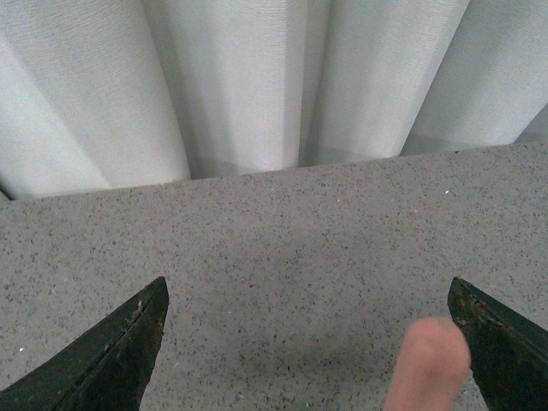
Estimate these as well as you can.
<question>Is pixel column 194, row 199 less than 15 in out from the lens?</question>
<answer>yes</answer>
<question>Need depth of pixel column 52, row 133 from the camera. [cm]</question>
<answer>about 25 cm</answer>
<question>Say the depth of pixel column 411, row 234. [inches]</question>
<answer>about 11 in</answer>
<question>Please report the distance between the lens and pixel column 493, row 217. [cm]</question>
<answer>about 30 cm</answer>
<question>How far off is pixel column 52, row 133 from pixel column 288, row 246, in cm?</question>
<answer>about 20 cm</answer>
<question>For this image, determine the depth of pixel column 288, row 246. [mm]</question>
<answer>about 283 mm</answer>
